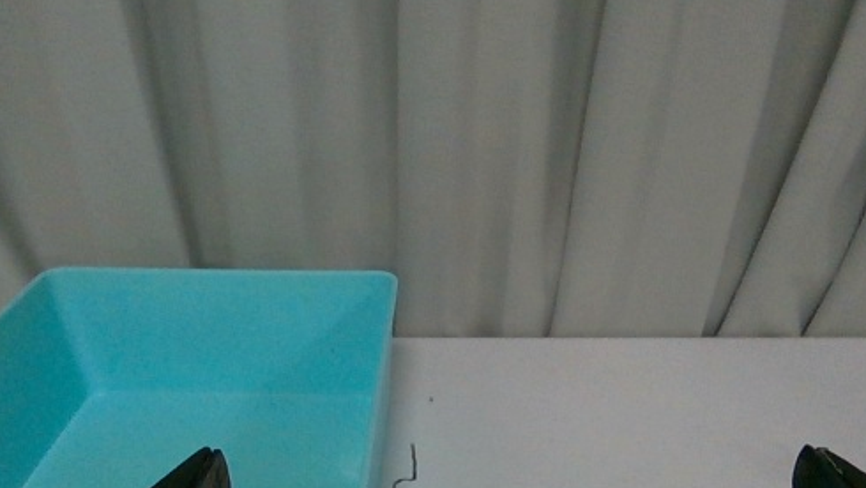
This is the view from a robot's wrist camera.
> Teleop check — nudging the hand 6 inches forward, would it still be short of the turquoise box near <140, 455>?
yes
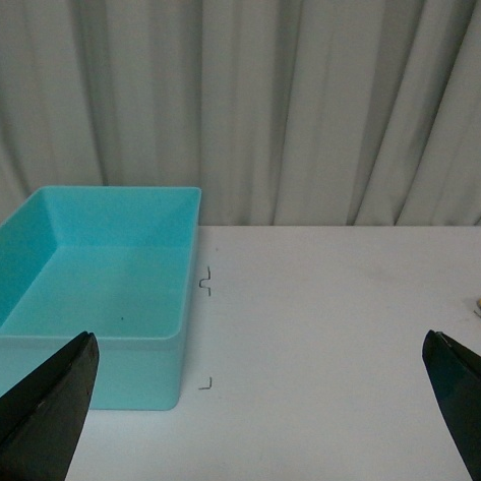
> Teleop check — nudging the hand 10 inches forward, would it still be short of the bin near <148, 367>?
no
